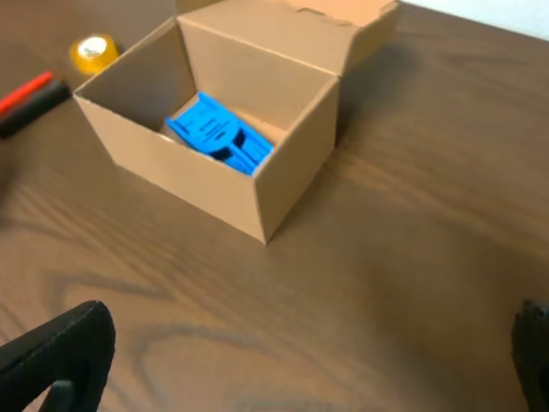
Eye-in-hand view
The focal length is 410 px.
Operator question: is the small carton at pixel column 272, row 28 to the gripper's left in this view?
Yes.
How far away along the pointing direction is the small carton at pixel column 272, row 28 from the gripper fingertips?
About 38 cm, forward only.
